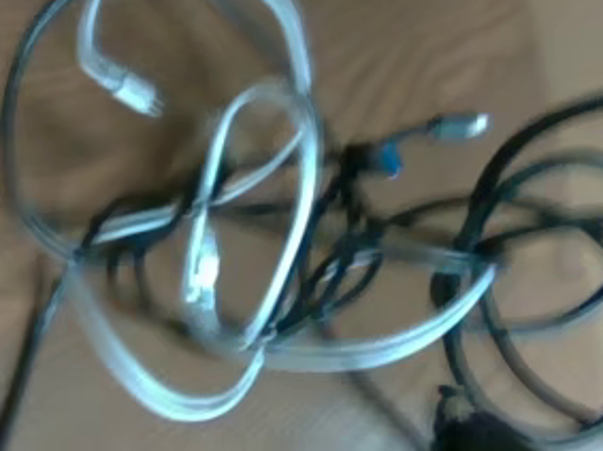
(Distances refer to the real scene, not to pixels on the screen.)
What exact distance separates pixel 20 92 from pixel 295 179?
0.179 m

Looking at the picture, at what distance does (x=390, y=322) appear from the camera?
1.551ft

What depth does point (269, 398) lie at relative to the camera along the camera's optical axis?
364 mm

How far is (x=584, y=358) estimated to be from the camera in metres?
0.799

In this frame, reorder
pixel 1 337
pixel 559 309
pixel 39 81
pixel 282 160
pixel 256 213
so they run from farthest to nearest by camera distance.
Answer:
1. pixel 559 309
2. pixel 282 160
3. pixel 256 213
4. pixel 39 81
5. pixel 1 337

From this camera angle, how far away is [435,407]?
1.675ft

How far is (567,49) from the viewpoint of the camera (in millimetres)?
757

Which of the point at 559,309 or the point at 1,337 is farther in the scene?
the point at 559,309

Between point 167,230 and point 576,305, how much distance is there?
603 millimetres

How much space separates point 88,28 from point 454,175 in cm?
36.6

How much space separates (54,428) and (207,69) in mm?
189

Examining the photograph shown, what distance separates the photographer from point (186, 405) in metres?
0.315

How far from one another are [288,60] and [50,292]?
0.211m

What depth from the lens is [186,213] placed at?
0.323 m

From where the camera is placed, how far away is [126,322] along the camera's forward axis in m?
0.291

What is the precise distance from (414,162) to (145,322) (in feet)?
0.927

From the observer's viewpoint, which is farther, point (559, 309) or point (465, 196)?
point (559, 309)

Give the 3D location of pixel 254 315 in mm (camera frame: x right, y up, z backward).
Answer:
(-25, -46, -356)

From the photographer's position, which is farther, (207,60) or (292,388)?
(292,388)

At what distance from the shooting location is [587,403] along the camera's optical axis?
0.787 meters

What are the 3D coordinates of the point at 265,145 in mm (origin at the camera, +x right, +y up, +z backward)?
(-21, 44, -381)

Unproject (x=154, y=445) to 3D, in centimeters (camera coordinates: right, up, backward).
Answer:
(-6.4, -9.6, -29.7)

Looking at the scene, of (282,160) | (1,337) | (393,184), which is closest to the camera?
(1,337)
